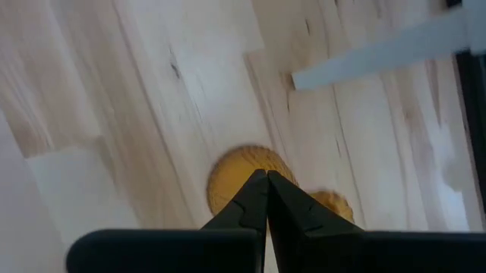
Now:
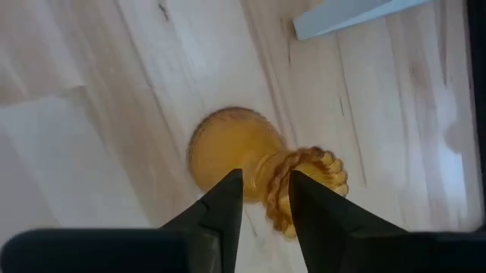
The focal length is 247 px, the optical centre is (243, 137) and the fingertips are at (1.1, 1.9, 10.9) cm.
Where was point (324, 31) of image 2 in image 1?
[323, 84]
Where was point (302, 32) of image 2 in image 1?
[300, 83]
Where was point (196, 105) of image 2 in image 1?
[201, 149]
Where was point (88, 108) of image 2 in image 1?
[105, 155]
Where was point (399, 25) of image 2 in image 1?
[393, 78]
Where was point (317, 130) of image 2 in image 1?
[317, 171]
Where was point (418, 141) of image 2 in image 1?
[416, 180]
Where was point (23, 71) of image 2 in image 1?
[52, 125]
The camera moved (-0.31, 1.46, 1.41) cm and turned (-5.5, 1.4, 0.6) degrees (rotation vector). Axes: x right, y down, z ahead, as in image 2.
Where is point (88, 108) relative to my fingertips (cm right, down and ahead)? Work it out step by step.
Match in image 1: (105, 155)
Lens distortion: small
Without the rotation = (105, 155) rotated by (5.5, -1.4, -0.6) degrees = (97, 133)
Disparity in y = 133 - 108 = 25 px
Pixels from centre = 133 - 137 = -4 px
Depth = (focal length · move down - pixels from centre · move ahead) / disparity = (247 · 1.46 - (-4) · 1.41) / 25 = (360.62 - (-5.64)) / 25 = 366.26 / 25 = 14.7 cm
Right of the camera = (x - centre x) · depth / focal length = (88 - 243) · 14.7 / 247 = -9.2 cm
Down from the camera = (y - centre y) · depth / focal length = (108 - 137) · 14.7 / 247 = -1.7 cm
From the fingertips = (right, down, depth) - fingertips = (-9.2, -1.7, 14.7) - (1.1, 1.9, 10.9) = (-10.3, -3.6, 3.8) cm
Between the fingers? no
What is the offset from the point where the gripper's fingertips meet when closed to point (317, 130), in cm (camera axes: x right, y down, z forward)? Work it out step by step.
Match in image 1: (317, 171)
Lens distortion: small, but the point shifts too little to triangulate reliably
Depth by eye ≈ 19.9 cm
Right of the camera = (x - centre x) · depth / focal length = (317 - 243) · 19.9 / 247 = 6.0 cm
Down from the camera = (y - centre y) · depth / focal length = (130 - 137) · 19.9 / 247 = -0.6 cm
From the fingertips = (right, down, depth) - fingertips = (6.0, -0.6, 19.9) - (1.1, 1.9, 10.9) = (4.9, -2.5, 9.0) cm
Between the fingers? no
